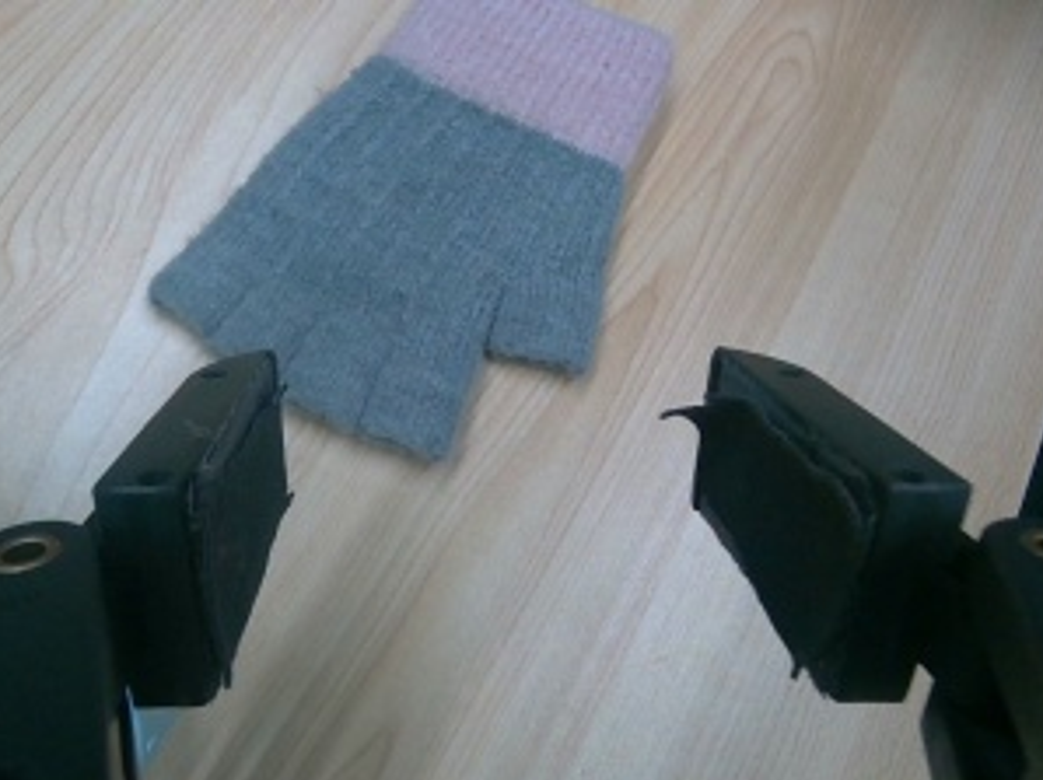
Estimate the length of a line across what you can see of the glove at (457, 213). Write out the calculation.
Actual span ≈ 10.4 cm
Endpoints: (330, 97), (593, 337)
Apparent span = sqrt((593 - 330)^2 + (337 - 97)^2) = 356 px
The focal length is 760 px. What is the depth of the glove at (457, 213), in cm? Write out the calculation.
Depth = focal length * actual span / apparent span = 760 * 10.4 / 356 = 22.2 cm
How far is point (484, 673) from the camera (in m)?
0.188
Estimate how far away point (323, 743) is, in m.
0.180
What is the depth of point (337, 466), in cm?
20.1
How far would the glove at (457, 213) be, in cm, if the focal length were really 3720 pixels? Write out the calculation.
Depth = focal length * actual span / apparent span = 3720 * 10.4 / 356 = 108.7 cm
